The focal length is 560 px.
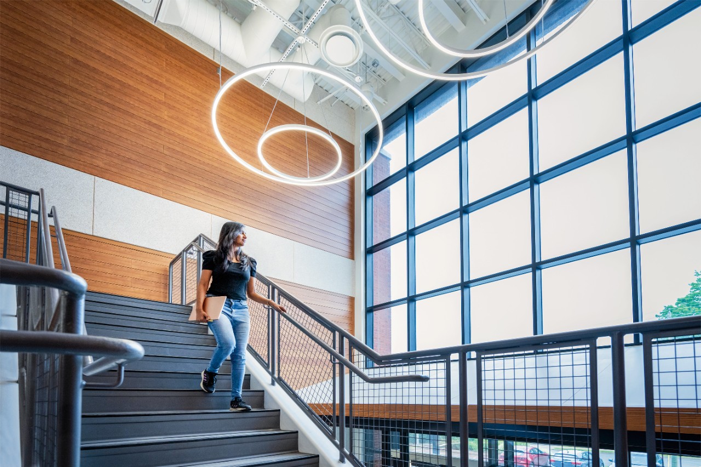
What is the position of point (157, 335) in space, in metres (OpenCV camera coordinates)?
(-1.71, 0.91, 4.98)

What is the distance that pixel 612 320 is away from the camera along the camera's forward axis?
7.02 m

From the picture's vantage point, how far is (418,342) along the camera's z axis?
984cm

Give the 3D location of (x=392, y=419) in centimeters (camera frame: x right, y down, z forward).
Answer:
(28, 121, 367)

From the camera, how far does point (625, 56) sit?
23.4 ft

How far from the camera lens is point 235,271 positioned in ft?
14.5

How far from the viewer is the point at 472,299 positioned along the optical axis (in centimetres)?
889

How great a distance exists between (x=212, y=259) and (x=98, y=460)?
1713 mm

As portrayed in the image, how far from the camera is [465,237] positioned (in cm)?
905

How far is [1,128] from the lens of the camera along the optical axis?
6711 millimetres

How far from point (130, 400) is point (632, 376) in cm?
437

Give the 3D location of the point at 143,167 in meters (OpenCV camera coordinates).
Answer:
(-2.98, -0.96, 8.12)

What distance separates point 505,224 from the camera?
336 inches

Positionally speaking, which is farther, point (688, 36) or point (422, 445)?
point (688, 36)

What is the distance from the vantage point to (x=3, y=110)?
674 centimetres

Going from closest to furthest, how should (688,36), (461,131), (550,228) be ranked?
(688,36) < (550,228) < (461,131)

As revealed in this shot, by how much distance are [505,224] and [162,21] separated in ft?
19.0

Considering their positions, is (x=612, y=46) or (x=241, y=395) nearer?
(x=241, y=395)

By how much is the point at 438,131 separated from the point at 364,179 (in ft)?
6.61

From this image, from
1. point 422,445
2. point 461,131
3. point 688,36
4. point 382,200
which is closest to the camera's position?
point 422,445

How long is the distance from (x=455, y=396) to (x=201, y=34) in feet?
20.6

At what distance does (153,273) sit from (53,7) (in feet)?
12.3

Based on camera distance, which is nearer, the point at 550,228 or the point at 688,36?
the point at 688,36
